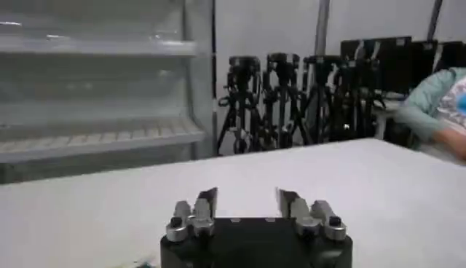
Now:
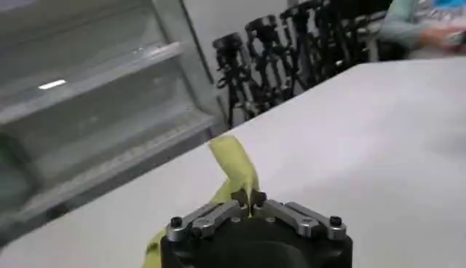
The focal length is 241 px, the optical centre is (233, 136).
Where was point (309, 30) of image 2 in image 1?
[327, 84]
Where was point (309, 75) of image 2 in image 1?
[313, 127]
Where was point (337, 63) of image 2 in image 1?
[345, 126]
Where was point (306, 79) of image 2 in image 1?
[309, 130]
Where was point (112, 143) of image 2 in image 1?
[85, 118]
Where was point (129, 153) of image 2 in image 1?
[97, 137]
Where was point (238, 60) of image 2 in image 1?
[249, 85]
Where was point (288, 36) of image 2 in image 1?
[305, 82]
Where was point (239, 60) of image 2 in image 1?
[250, 86]
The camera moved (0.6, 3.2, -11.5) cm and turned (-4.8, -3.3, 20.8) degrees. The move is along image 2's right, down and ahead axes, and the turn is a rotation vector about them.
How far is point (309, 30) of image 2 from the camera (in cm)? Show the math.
Match in image 1: (327, 84)
Lens distortion: small
Corrected for the turn = (327, 84) rotated by (4.8, 3.3, -20.8) degrees = (316, 27)
Parallax in x = 316 - 309 = 7 px, too small to triangulate
Depth ≈ 152.9 cm
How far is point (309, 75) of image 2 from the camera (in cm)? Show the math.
Match in image 1: (313, 127)
Lens distortion: small
Corrected for the turn = (313, 127) rotated by (4.8, 3.3, -20.8) degrees = (317, 75)
Parallax in x = 317 - 309 = 8 px, too small to triangulate
Depth ≈ 161.9 cm
